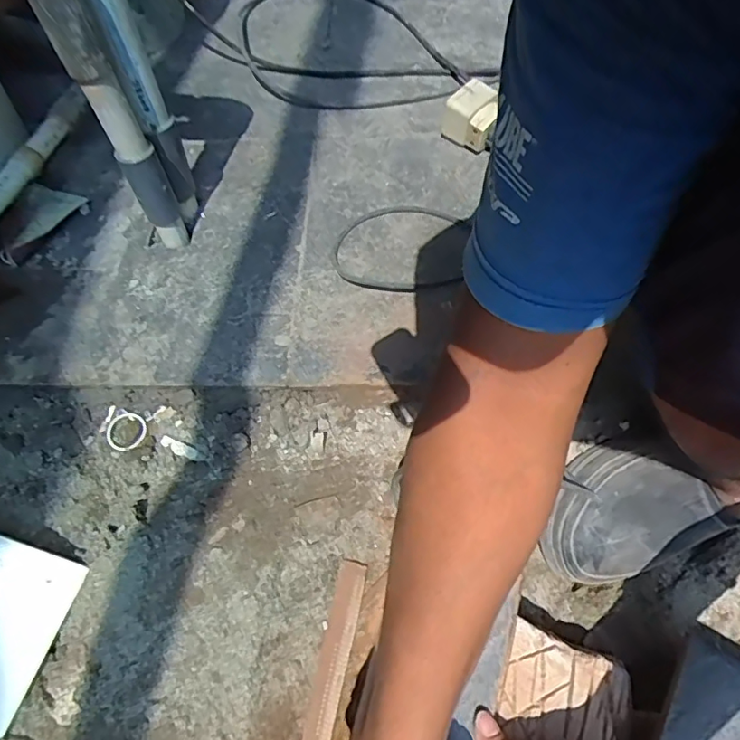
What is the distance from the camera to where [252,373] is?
0.561 metres

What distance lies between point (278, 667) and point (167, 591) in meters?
0.119

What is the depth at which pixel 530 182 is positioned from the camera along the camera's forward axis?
0.717 feet

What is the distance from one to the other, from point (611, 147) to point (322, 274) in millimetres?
453

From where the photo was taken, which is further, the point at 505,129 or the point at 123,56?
the point at 123,56

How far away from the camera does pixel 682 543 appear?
473 mm

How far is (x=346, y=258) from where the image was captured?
2.078 ft

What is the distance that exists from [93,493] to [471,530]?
44.2 centimetres

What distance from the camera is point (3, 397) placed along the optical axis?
23.78 inches

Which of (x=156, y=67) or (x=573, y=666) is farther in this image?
(x=156, y=67)

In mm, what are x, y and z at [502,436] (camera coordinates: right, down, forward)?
(68, 34, 272)

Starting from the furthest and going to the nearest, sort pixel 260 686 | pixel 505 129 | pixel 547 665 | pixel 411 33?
pixel 411 33
pixel 260 686
pixel 547 665
pixel 505 129

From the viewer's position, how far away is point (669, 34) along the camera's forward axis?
172mm

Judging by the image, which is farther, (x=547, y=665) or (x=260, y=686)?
(x=260, y=686)

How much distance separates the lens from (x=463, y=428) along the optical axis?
27.4cm

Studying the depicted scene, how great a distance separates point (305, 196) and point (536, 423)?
0.521 m

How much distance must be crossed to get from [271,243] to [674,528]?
522 millimetres

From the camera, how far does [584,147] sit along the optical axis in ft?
0.646

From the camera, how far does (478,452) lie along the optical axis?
272 millimetres

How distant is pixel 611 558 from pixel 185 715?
39.3 cm

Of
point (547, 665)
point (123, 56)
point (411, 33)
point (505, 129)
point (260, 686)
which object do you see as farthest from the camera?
point (411, 33)

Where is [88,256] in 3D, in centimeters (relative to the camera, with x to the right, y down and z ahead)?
(-35.3, -14.2, 66.6)

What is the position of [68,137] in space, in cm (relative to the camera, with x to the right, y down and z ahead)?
(-42.0, -32.5, 74.2)
